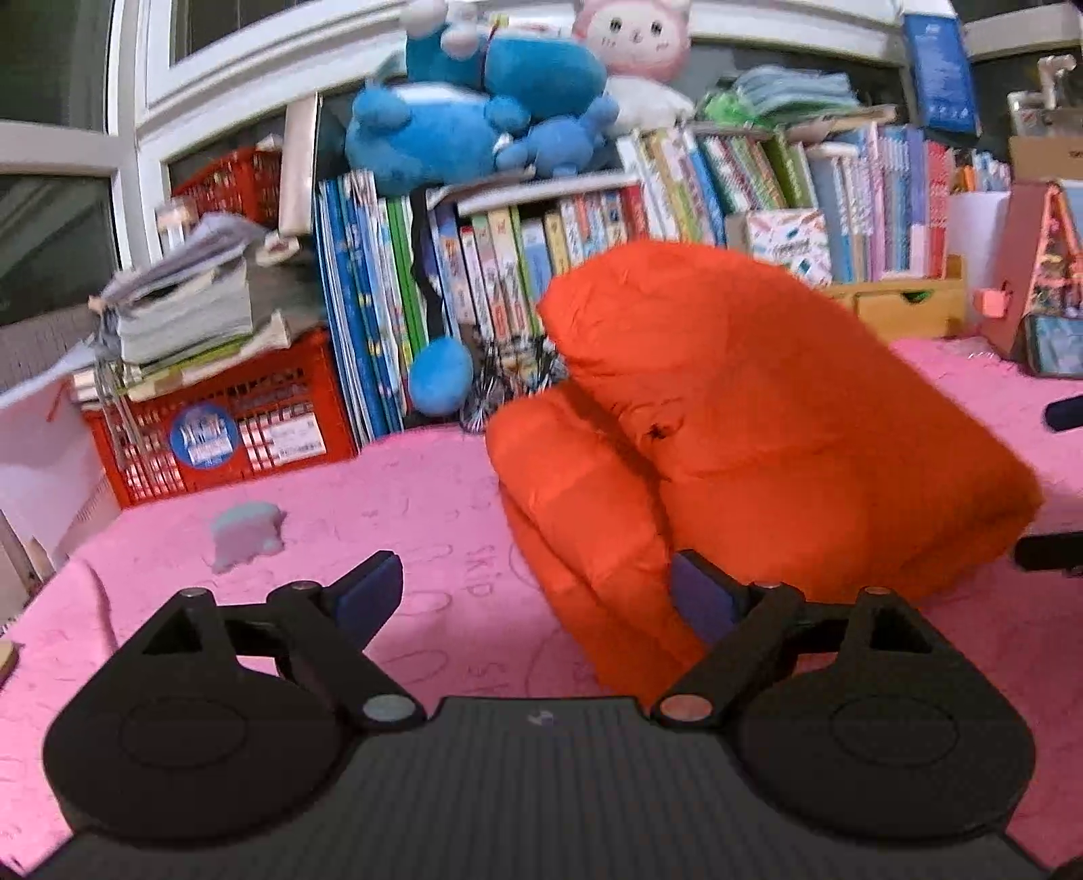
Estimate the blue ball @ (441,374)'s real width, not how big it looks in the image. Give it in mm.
63 mm
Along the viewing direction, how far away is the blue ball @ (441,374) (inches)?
18.9 in
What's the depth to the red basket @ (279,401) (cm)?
48.2 cm
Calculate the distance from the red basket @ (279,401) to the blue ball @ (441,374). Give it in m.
0.180 m
